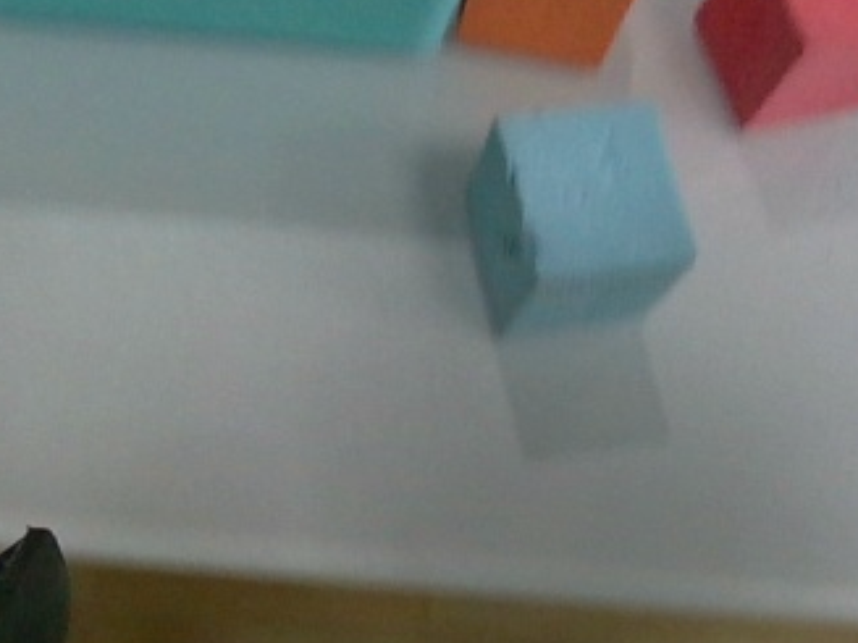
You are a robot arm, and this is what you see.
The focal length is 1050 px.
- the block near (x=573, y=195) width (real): 8 cm
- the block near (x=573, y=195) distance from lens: 34 cm
